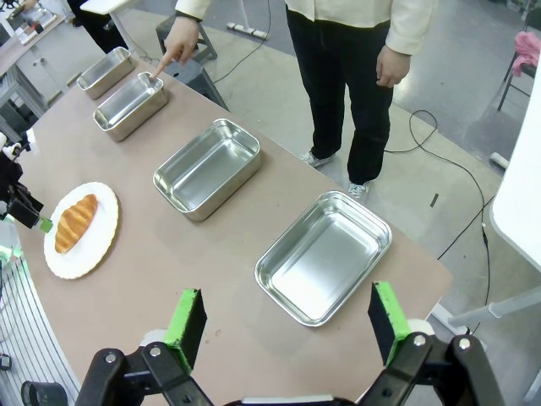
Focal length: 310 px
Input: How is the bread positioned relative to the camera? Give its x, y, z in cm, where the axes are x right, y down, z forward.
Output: (-40.3, 2.2, 54.3)
